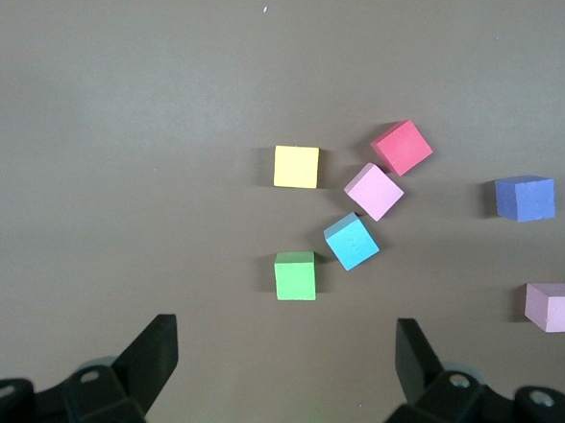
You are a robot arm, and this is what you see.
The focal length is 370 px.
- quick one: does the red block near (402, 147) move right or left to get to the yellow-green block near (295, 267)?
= left
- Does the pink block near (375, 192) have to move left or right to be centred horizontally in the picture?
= left
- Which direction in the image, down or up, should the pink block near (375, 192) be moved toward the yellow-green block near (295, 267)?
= down
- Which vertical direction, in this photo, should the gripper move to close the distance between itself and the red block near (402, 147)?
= up
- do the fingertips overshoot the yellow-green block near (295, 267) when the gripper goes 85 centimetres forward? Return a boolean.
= true
